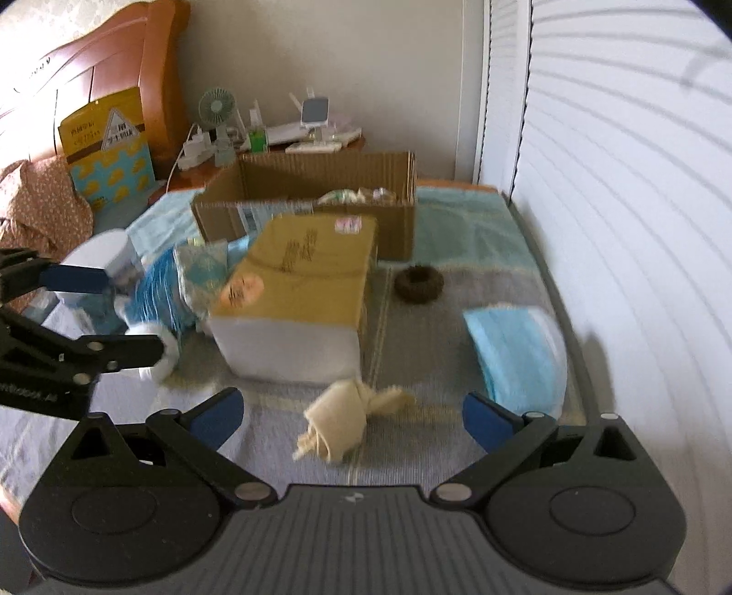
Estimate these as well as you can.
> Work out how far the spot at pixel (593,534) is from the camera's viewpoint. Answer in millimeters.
37 millimeters, roughly.
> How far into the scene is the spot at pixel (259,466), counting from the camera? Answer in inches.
Around 7.4 inches.
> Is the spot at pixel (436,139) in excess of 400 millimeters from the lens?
yes
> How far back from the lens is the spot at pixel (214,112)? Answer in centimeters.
The depth is 70.3 centimeters.
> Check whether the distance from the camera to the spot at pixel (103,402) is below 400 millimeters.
yes
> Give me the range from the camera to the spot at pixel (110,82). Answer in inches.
26.9 inches or so.
